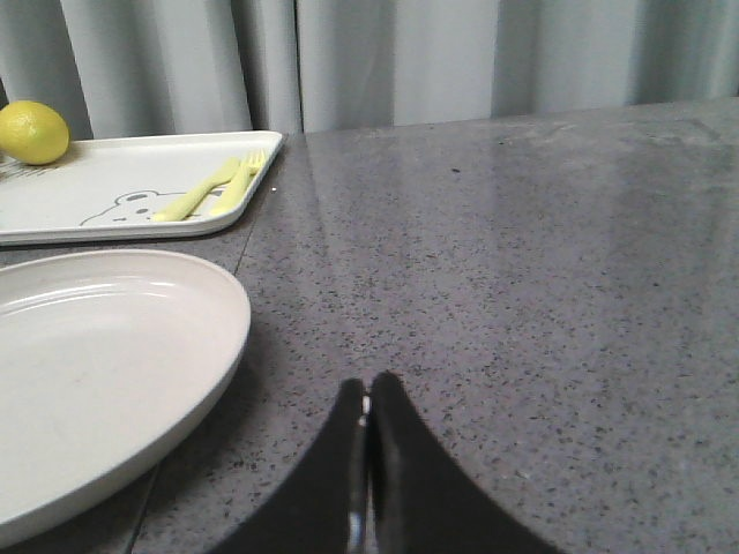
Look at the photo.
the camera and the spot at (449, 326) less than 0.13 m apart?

No.

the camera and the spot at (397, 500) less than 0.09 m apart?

Yes.

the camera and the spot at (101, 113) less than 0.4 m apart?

No.

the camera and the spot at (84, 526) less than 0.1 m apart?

No.

